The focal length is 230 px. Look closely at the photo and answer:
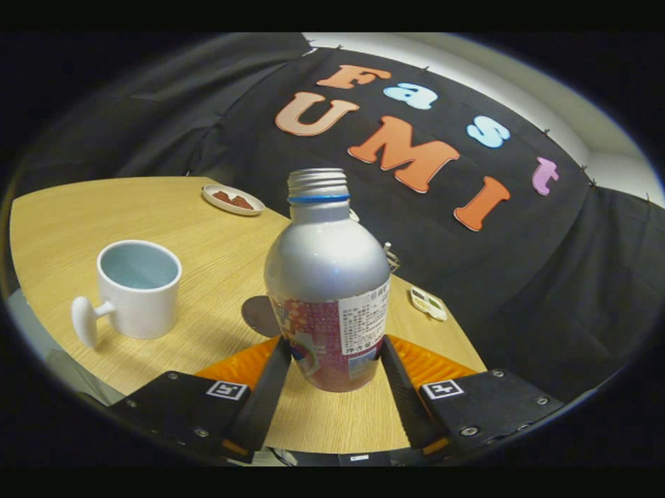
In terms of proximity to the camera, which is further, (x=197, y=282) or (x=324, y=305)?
(x=197, y=282)

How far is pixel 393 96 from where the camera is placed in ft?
2.34

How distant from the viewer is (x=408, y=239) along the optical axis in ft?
2.84

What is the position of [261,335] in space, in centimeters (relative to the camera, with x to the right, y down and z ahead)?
(-9.4, 13.1, 27.2)

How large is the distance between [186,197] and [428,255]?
0.91 metres

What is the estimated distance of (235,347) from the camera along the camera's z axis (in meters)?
0.23

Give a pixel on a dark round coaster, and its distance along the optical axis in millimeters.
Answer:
(259,314), 309 millimeters

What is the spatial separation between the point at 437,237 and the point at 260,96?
3.533ft

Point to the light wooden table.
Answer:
(82, 222)

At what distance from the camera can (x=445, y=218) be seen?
814 mm

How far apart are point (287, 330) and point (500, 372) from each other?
0.377 ft

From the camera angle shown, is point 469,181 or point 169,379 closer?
point 169,379

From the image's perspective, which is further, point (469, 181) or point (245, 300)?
point (469, 181)

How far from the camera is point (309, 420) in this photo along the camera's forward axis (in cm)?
17.3

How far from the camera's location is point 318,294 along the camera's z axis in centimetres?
9.8

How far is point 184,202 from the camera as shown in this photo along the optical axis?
1.774 feet

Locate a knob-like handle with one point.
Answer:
(86, 322)

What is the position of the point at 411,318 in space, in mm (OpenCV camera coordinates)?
(235, 234, 621)

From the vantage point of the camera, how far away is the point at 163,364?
0.15m

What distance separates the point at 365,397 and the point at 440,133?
0.98 meters
